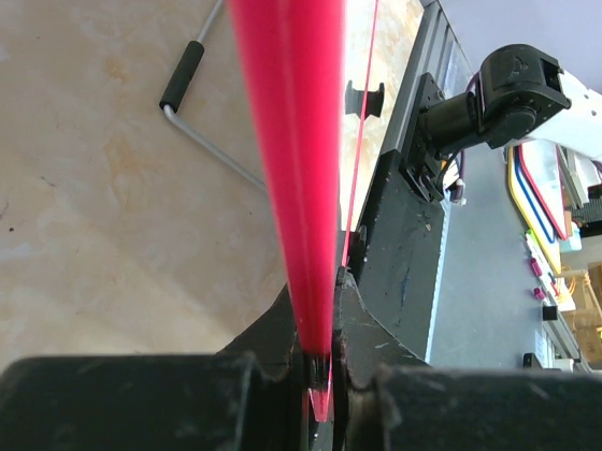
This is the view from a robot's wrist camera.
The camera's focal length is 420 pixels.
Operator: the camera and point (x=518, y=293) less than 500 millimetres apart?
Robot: No.
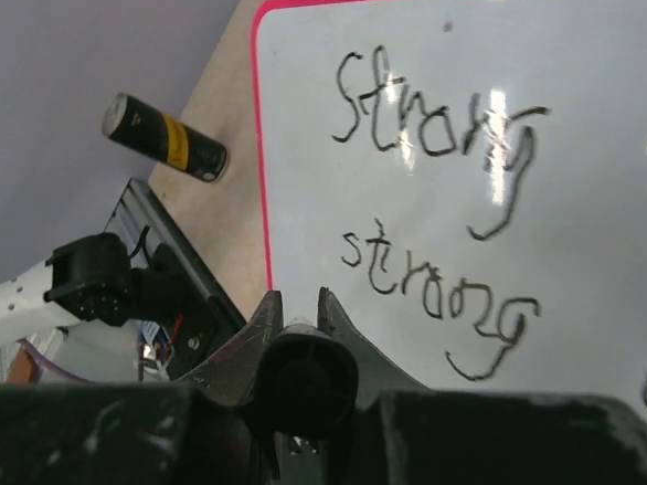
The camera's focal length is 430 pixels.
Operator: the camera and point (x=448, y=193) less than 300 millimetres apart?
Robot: Yes.
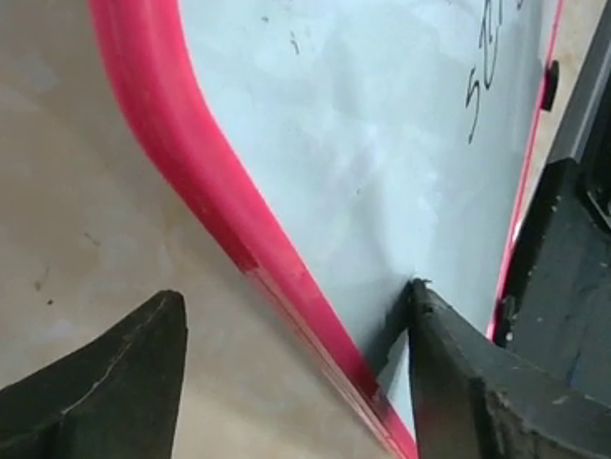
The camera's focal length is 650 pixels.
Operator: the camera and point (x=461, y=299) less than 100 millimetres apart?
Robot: No.
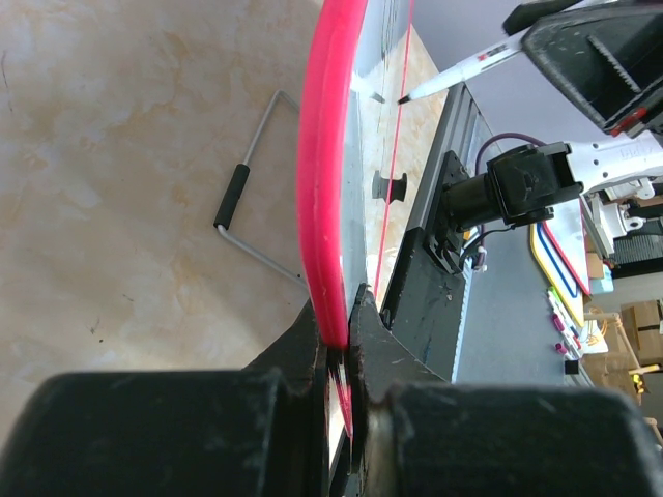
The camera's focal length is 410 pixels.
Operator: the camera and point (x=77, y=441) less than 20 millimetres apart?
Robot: No.
